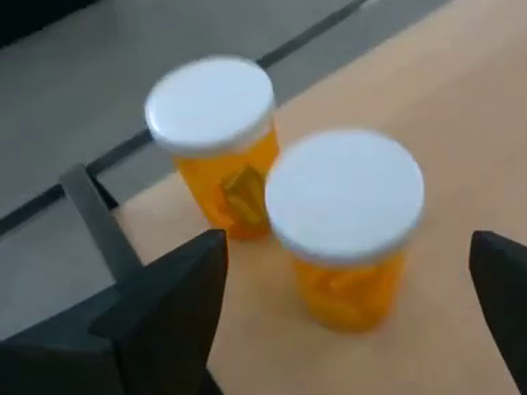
1. Were the orange medicine bottle seen at [210, 99] and the white cap seen at [343, 181] swapped, would the camera then see the white cap seen at [343, 181] to the right or left of the orange medicine bottle seen at [210, 99]?
left
2. To push the white cap seen at [343, 181] off the farther of the photo's left and right edges, which side of it do I poke, right or left?
right
